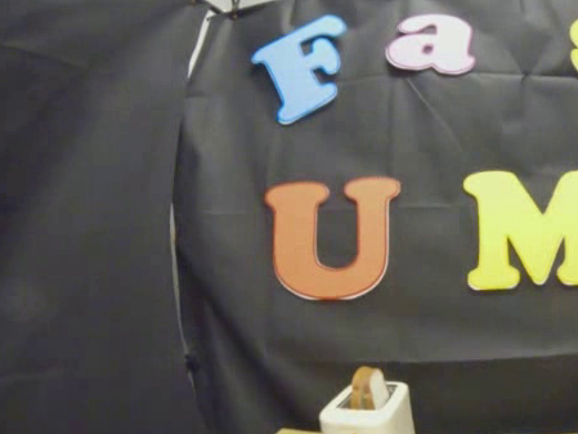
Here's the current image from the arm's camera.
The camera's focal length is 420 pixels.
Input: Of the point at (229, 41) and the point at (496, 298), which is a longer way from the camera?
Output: the point at (229, 41)
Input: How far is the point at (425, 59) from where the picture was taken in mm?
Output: roughly 972 mm
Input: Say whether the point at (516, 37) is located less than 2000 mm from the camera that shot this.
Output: yep
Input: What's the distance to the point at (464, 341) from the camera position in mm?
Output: roughly 778 mm
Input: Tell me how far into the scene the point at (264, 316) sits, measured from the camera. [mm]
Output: roughly 978 mm
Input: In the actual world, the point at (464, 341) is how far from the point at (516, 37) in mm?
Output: roughly 878 mm
